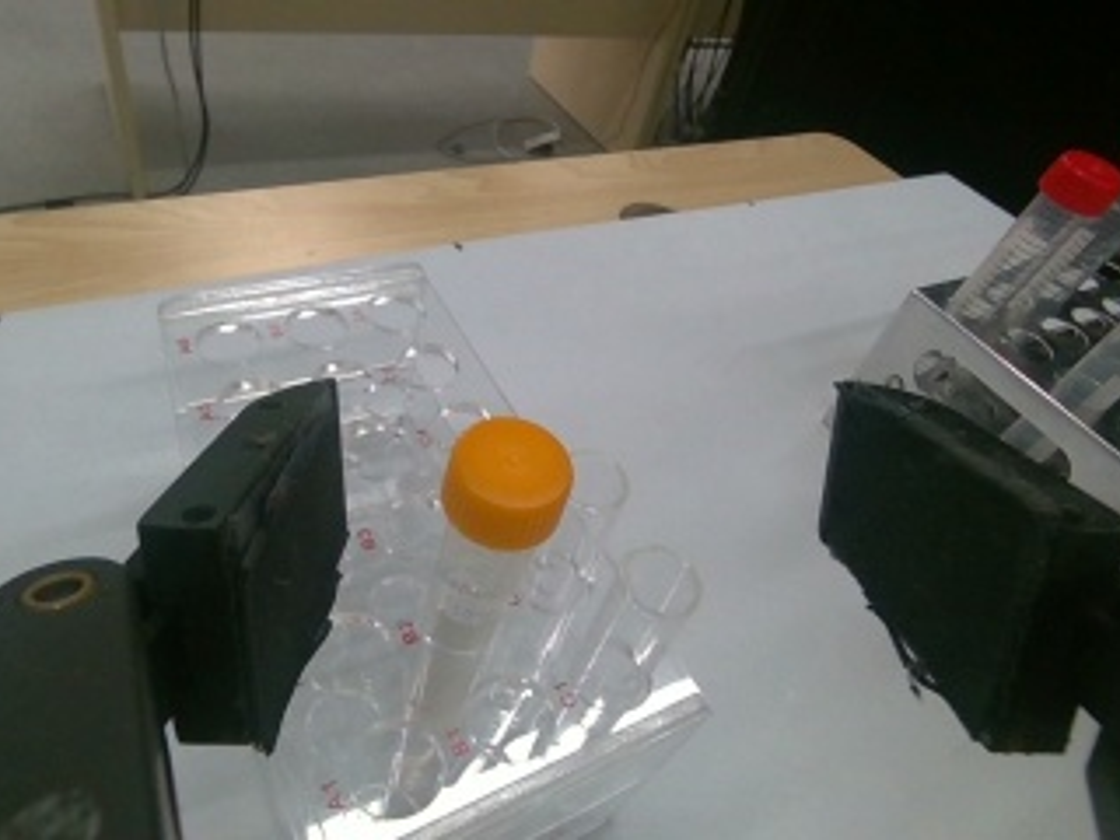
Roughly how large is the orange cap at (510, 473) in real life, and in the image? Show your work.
Physical size ~ 2.2 cm
Endpoints: (487, 543), (528, 420)
Apparent size = sqrt((528 - 487)**2 + (543 - 420)**2) = 130 px
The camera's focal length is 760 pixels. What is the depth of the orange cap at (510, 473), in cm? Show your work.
Depth = focal length * physical size / apparent size = 760 * 2.2 / 130 = 12.9 cm
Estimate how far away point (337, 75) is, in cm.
208.7
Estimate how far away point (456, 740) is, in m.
0.14
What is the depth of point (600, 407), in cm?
31.6
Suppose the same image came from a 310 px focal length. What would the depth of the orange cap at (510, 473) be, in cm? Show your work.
Depth = focal length * physical size / apparent size = 310 * 2.2 / 130 = 5.2 cm
